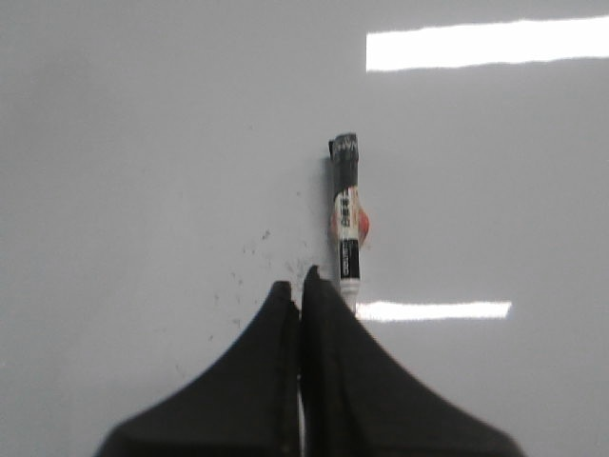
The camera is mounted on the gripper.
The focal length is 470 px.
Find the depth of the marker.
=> 349 millimeters
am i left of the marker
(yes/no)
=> Yes
